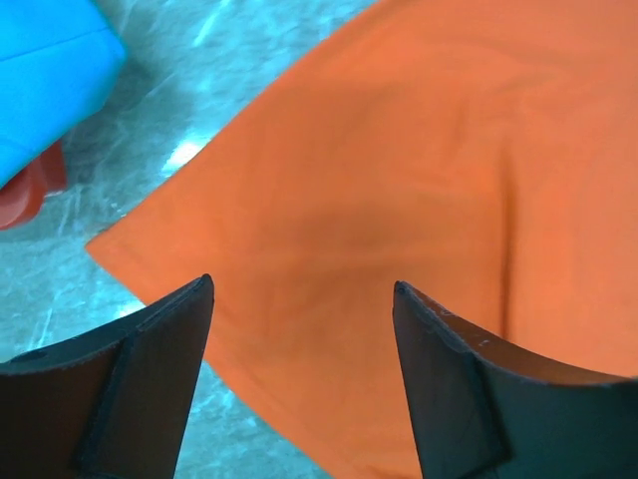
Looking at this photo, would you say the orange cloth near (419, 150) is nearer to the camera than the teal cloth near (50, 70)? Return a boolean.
false
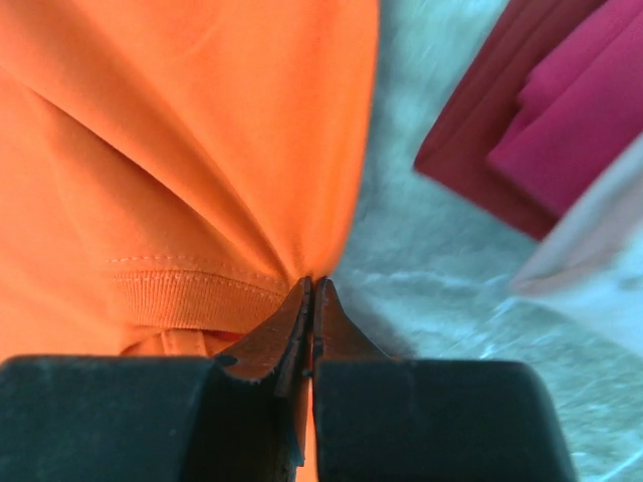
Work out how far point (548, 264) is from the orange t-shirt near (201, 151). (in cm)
~12.1 cm
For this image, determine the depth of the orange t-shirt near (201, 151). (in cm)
~14.6 cm
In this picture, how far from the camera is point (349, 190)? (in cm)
~14.3 cm
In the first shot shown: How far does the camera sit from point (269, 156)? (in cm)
~26.1 cm
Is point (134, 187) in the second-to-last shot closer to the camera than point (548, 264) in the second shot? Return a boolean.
false
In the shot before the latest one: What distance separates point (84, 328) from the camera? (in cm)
~25.7 cm
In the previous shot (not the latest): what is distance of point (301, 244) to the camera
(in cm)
~27.2 cm
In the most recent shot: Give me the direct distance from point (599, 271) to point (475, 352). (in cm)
~11.7 cm
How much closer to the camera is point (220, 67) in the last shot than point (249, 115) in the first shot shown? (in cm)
12.4 cm
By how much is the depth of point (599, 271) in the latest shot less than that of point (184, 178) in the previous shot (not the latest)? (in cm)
16.5 cm
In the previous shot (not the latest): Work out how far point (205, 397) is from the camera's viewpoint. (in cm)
~27.5 cm
